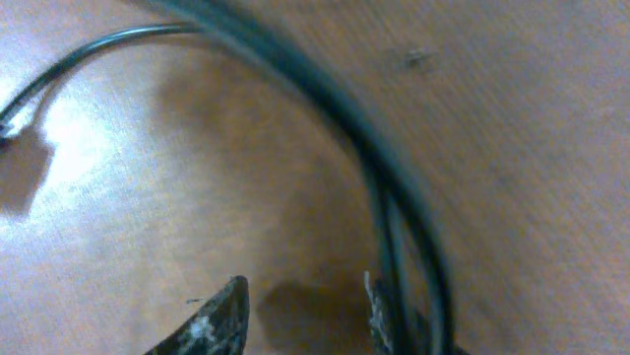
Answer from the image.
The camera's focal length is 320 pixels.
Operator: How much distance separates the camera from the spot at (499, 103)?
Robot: 107 mm.
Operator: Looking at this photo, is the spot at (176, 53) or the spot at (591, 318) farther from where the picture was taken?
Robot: The spot at (176, 53).
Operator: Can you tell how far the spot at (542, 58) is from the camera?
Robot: 109 mm.
